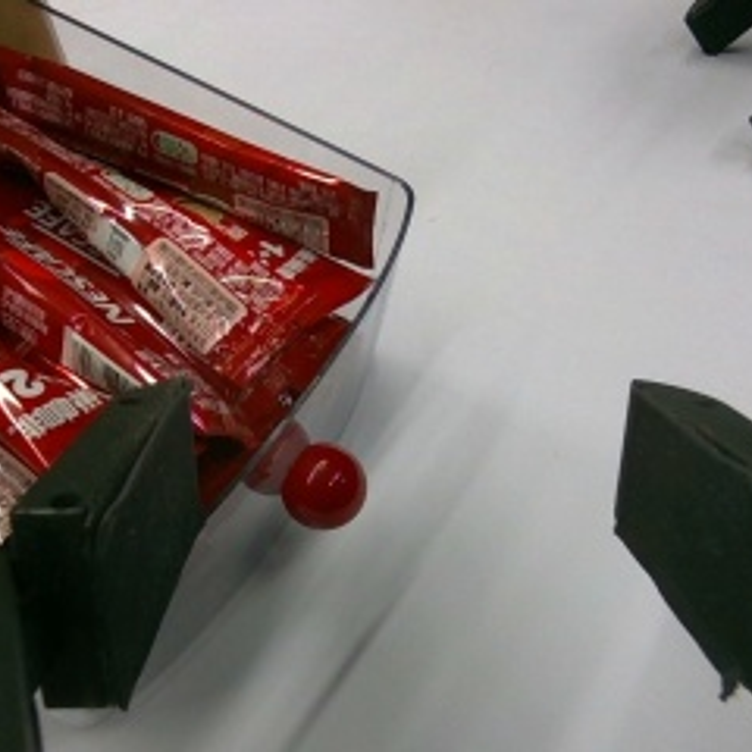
Operator: To carry something from the small round red knob near (324,490) over to the red sachet near (98,117), which direction in the camera image does the arm travel, right or left?
Robot: Left
Operator: Is the red sachet near (98,117)'s pixel x-coordinate greater than half the image width?
Robot: No
